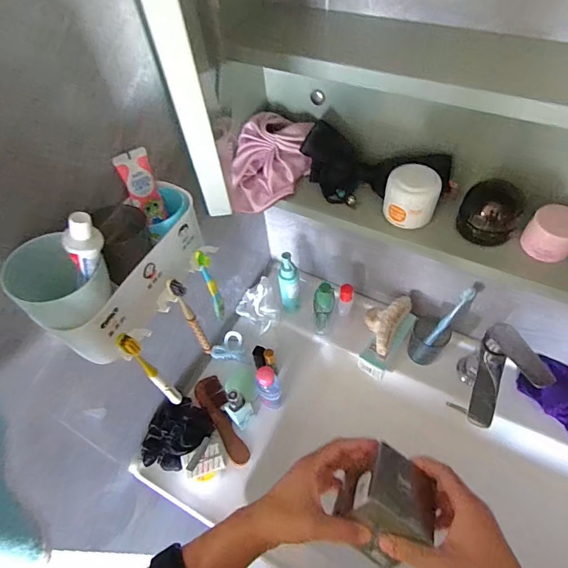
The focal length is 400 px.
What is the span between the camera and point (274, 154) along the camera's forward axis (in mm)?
506

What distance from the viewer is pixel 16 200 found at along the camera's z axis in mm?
348

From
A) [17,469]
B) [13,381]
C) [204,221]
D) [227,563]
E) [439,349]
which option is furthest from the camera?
[439,349]

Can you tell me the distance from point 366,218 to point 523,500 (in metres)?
0.619

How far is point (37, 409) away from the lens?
1.450 feet

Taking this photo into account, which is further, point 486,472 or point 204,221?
point 486,472

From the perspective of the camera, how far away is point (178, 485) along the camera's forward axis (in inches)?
24.50

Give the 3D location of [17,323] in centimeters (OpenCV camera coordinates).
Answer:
(-25.8, 3.8, 38.3)

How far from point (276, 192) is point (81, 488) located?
1.656 ft

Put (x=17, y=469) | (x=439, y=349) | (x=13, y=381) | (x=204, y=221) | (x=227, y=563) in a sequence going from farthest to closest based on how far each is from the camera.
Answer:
(x=439, y=349) > (x=204, y=221) > (x=17, y=469) > (x=13, y=381) > (x=227, y=563)

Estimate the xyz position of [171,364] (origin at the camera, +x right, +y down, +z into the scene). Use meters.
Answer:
(-0.184, 0.131, 0.646)

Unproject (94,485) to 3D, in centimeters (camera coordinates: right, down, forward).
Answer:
(-28.5, 30.3, 59.6)

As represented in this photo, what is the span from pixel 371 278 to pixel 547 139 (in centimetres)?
38.0

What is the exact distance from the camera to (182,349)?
65.9 centimetres

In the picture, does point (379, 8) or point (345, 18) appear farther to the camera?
point (345, 18)

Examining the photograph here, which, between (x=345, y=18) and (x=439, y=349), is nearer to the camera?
(x=345, y=18)

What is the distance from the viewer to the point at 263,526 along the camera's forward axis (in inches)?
14.02

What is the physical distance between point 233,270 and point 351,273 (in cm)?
23.0

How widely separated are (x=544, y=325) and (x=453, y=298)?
0.145 metres

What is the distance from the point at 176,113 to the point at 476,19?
321 millimetres

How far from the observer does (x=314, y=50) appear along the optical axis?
467 mm

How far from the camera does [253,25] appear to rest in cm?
43.9

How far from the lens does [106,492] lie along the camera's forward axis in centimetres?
62.8
